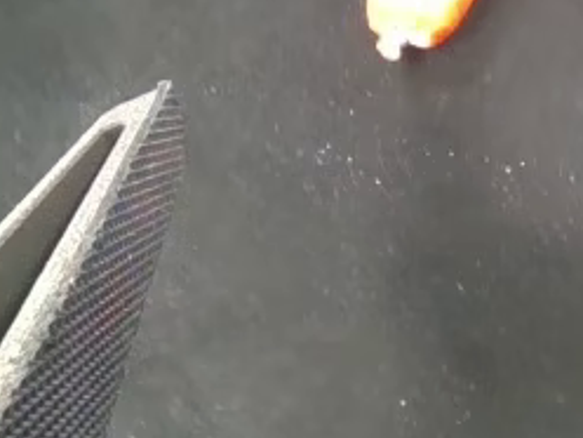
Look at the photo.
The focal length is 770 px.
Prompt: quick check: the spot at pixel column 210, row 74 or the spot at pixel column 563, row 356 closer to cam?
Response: The spot at pixel column 563, row 356

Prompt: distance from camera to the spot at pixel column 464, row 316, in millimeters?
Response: 190 millimetres

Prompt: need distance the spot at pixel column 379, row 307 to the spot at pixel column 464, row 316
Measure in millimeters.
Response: 21 millimetres

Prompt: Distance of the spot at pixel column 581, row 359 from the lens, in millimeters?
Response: 182 millimetres

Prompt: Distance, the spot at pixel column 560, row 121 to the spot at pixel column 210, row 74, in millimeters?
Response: 99 millimetres

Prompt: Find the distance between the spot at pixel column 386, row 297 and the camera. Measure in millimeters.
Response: 194 millimetres

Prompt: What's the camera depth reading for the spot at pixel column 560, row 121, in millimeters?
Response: 202 millimetres

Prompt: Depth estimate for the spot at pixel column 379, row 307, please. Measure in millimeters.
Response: 193 millimetres

